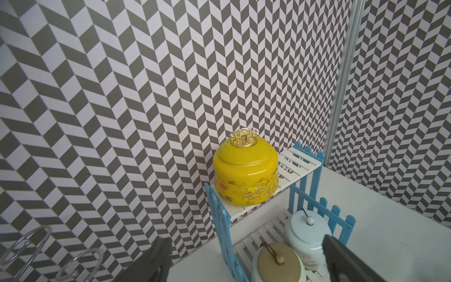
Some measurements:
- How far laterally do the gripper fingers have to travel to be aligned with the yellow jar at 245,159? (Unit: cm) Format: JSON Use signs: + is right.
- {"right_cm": 1.0}
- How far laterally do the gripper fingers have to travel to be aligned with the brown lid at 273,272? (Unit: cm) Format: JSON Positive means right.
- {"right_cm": 7.4}
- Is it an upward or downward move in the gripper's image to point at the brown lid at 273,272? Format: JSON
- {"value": "down"}
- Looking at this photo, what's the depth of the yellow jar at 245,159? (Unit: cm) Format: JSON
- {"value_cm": 26.6}
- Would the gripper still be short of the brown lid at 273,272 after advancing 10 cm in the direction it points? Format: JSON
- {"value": true}
